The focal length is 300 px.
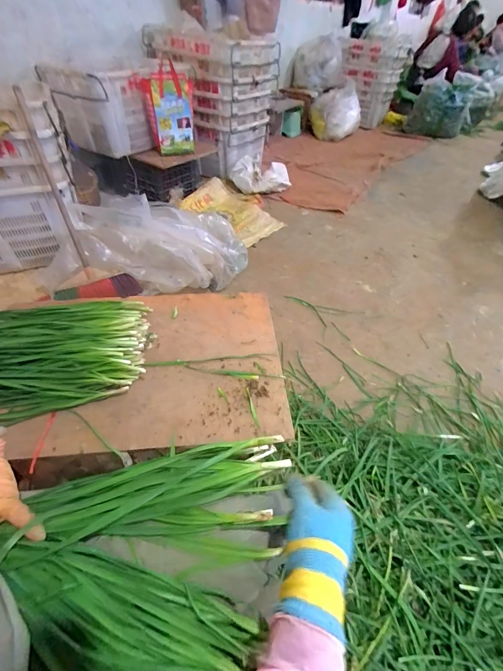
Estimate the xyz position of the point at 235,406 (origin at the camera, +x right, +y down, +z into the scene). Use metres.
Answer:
(-0.029, 0.130, 0.555)

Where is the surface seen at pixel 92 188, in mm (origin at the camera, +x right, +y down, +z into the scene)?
(-812, -750, 1554)

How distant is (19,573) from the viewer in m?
0.271

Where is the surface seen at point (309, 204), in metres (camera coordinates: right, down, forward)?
(0.367, -0.825, 1.923)

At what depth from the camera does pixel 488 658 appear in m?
0.541

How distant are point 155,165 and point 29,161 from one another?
691mm

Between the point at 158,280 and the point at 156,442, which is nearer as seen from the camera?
the point at 156,442

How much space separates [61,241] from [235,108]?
47.90 inches

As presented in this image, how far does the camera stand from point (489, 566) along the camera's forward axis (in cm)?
62.9

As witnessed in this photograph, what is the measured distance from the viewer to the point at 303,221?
1.764 m

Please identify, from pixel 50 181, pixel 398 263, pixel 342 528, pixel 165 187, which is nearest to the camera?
pixel 342 528

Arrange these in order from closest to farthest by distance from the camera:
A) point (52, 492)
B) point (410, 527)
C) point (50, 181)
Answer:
point (52, 492) < point (410, 527) < point (50, 181)

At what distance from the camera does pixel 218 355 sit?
0.639 meters

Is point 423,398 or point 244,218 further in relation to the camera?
point 244,218

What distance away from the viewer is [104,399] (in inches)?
21.64

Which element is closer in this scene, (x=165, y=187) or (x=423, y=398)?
(x=423, y=398)

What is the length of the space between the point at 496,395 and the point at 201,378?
0.979m

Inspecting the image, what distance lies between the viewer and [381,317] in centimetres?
127.5

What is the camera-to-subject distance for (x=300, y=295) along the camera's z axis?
4.359 feet

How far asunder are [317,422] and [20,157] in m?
1.288

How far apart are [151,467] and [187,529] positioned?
8.2cm

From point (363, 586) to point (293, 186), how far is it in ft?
6.869

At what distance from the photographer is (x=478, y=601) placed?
584 mm
